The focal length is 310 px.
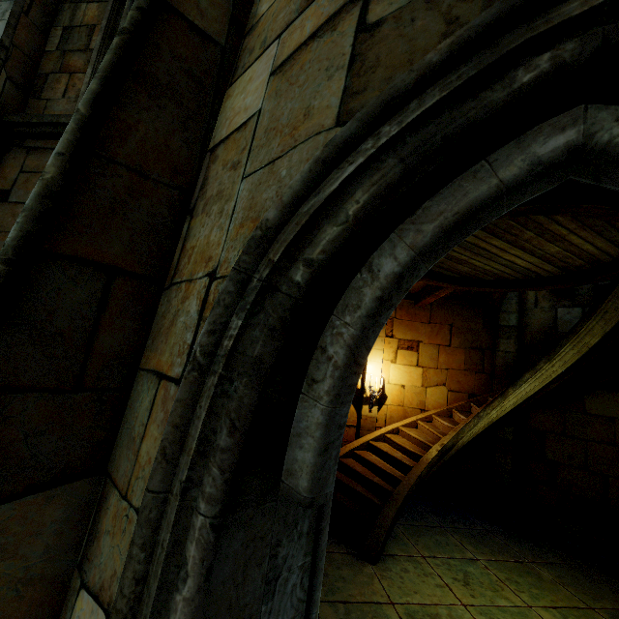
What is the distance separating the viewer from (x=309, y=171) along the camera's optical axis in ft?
2.83

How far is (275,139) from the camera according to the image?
49.4 inches

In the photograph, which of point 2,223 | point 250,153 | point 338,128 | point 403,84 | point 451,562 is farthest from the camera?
point 451,562

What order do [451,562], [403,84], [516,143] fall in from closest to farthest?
[403,84]
[516,143]
[451,562]

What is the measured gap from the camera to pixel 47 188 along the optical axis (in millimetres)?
1300

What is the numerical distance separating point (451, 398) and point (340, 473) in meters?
3.79

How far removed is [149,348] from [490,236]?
4917mm

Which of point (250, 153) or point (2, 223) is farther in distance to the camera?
point (2, 223)

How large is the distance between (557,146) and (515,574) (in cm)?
758

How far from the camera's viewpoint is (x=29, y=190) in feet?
13.5

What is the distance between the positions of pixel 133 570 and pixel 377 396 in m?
8.37

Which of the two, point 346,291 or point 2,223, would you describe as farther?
point 2,223

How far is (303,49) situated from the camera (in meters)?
1.32

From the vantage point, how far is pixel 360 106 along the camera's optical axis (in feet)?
3.16

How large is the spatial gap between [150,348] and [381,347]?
26.0ft

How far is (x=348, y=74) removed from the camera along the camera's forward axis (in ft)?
3.42

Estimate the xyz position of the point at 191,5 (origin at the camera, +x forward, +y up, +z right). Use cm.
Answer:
(183, 180, -69)

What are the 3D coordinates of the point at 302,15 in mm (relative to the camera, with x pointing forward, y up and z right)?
(1440, 1366, -34)

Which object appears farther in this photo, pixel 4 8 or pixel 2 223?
pixel 4 8

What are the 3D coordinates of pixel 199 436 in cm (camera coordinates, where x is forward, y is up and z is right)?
(88, -36, -31)

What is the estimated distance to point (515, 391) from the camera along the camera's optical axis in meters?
6.02

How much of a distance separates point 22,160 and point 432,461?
8.37 m

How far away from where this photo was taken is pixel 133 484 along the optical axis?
1209 millimetres
